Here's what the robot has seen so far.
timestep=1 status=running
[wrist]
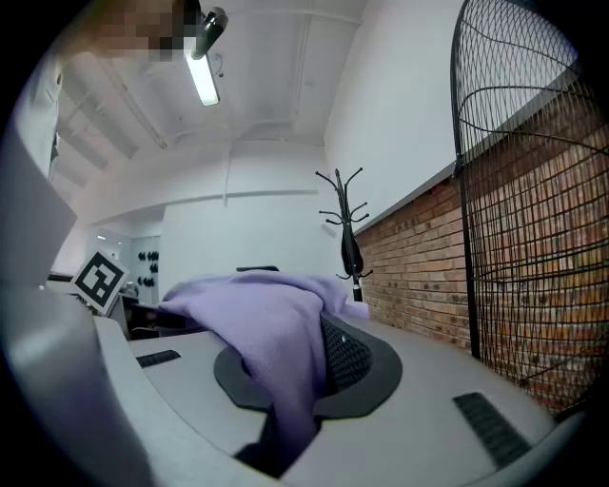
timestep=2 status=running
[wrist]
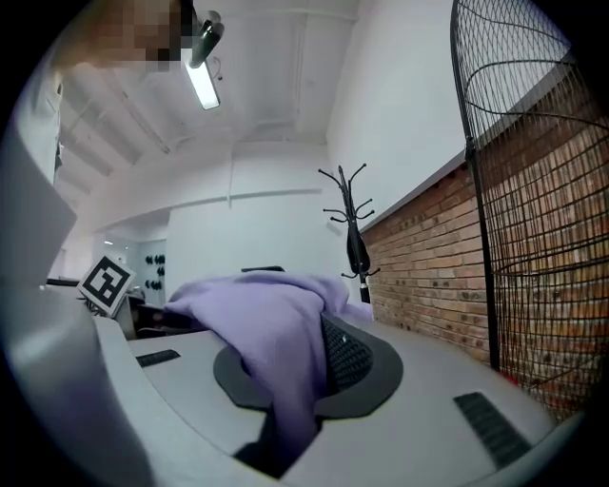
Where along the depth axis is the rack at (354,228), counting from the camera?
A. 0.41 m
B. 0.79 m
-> B. 0.79 m
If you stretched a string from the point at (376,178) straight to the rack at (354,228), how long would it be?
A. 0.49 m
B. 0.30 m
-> A. 0.49 m
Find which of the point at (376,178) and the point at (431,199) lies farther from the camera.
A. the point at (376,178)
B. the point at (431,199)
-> A. the point at (376,178)
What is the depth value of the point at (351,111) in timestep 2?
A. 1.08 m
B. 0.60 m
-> A. 1.08 m
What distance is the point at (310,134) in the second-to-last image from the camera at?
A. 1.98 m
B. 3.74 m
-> A. 1.98 m
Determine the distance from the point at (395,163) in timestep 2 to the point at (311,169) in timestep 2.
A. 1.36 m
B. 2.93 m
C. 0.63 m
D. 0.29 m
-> A. 1.36 m
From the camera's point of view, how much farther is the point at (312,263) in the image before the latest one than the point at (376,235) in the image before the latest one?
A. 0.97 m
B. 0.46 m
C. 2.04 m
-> B. 0.46 m
